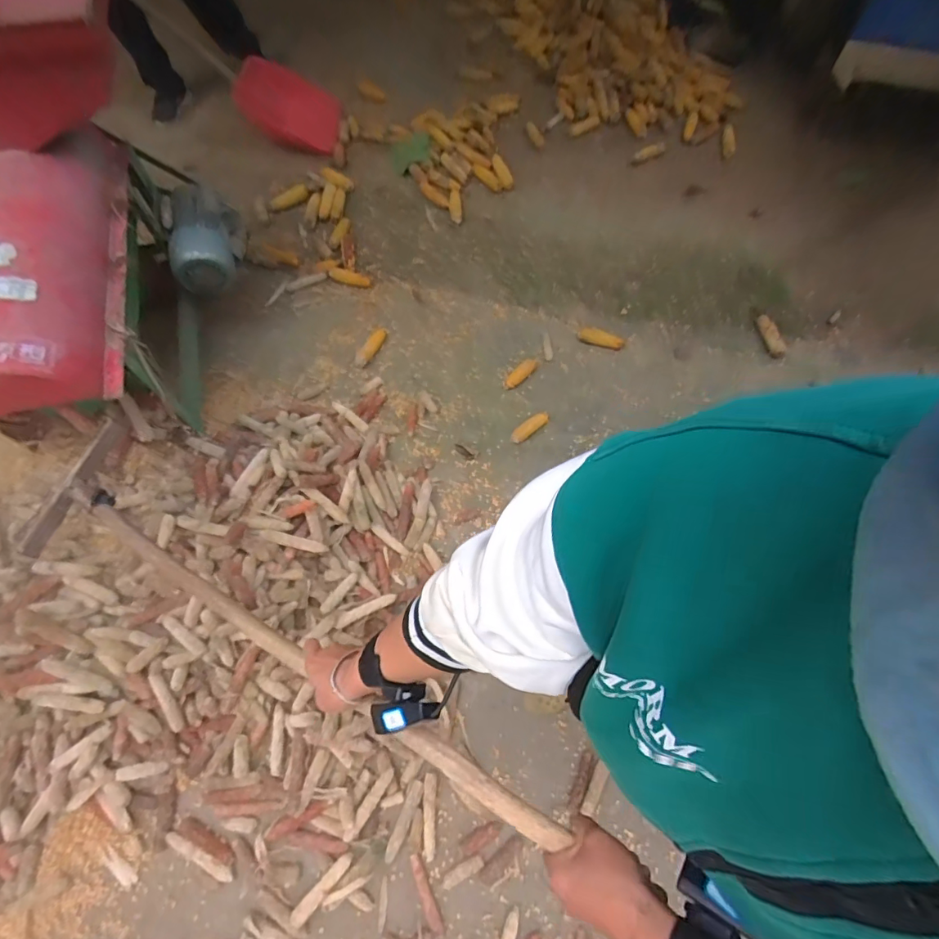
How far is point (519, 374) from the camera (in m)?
1.64
